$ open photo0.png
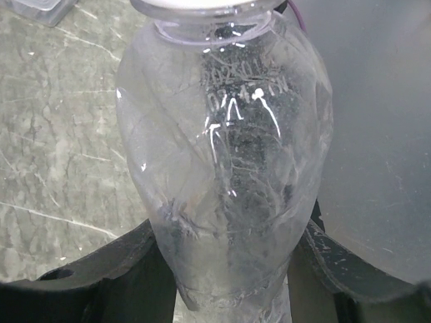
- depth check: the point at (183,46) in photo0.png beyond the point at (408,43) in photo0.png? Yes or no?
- no
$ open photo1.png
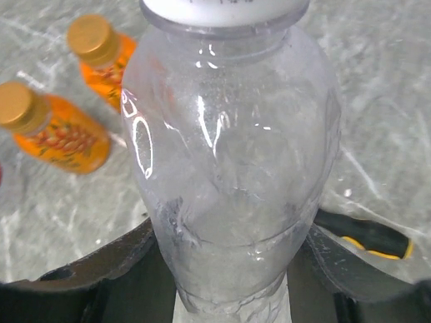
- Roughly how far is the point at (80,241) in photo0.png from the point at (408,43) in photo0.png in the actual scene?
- About 59.9 centimetres.
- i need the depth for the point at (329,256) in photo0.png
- Looks like 8.8 centimetres.
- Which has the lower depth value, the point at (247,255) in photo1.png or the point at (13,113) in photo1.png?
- The point at (247,255) in photo1.png is the nearer one.
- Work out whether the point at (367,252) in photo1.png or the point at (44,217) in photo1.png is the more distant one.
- That's the point at (44,217) in photo1.png.
